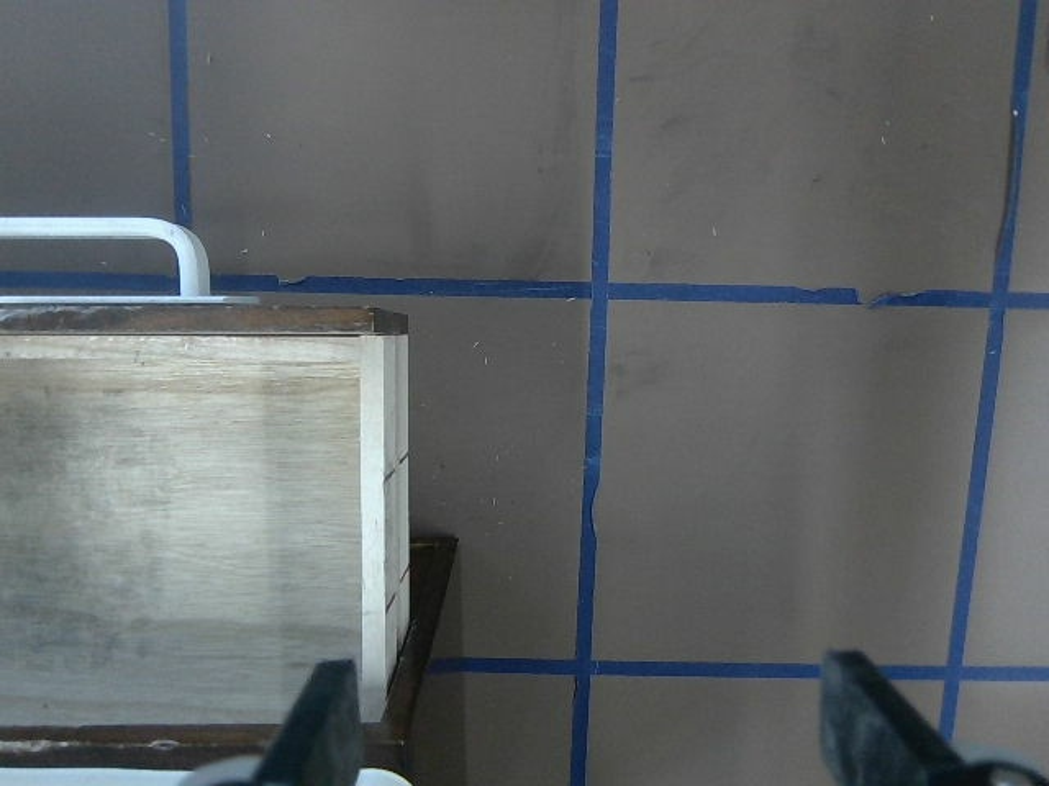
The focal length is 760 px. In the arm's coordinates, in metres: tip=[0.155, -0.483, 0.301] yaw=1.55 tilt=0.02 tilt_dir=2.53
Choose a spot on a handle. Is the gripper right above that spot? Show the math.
Handle: pixel (20, 228)
Going straight down, the gripper lands at: (547, 444)
Gap right in the image ~ -0.206 m
Gap up in the image ~ 0.115 m
Image right, in the arm's axes = (cos(yaw), sin(yaw)) = (cos(1.55), sin(1.55)) = (0.021, 1.000)
Image up, in the arm's axes = (-sin(yaw), cos(yaw)) = (-1.000, 0.021)
Move = gap right * image right + gap up * image up = -0.206 * (0.021, 1.000) + 0.115 * (-1.000, 0.021) = (-0.119, -0.204) m
Goal = tip + move = (0.155, -0.483) + (-0.119, -0.204) = (0.036, -0.687) m
Distance to move = sqrt((-0.119)**2 + (-0.204)**2) = 0.236 m
Lined up (within 0.02 m)? 0.236 >= 0.02, so no
